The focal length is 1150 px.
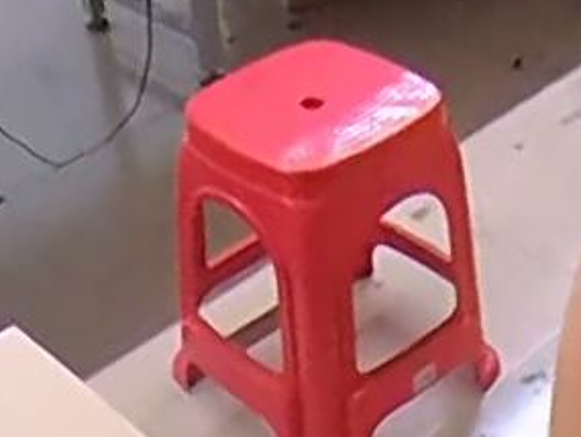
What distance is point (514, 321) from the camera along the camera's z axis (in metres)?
2.053

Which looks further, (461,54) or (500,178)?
(461,54)

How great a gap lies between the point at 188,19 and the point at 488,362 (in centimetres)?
102.4

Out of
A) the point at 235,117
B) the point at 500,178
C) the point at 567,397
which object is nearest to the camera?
the point at 567,397

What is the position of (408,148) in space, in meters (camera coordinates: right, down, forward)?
(0.143, -0.085, 1.411)

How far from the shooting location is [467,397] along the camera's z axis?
162.7cm

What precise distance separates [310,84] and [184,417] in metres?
0.499

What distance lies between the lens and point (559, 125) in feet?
7.027

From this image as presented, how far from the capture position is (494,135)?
2095 millimetres

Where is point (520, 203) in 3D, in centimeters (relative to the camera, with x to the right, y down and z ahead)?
(41.2, -2.7, 209.3)

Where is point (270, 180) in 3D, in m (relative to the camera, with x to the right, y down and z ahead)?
(-0.025, -0.045, 1.379)

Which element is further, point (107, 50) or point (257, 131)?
point (107, 50)

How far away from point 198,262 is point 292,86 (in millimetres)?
274

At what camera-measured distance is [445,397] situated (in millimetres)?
1622

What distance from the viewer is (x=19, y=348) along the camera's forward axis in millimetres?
789

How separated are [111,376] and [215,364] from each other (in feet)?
0.529

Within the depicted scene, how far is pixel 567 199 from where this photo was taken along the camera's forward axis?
212.0cm

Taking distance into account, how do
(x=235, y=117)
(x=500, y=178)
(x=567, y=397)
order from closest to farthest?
(x=567, y=397)
(x=235, y=117)
(x=500, y=178)

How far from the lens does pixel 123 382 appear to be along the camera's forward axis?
1.641 meters

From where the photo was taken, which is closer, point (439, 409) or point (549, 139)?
point (439, 409)

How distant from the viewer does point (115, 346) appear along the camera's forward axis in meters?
2.457

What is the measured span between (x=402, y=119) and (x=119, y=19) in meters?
1.426

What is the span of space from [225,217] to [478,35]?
3.160ft
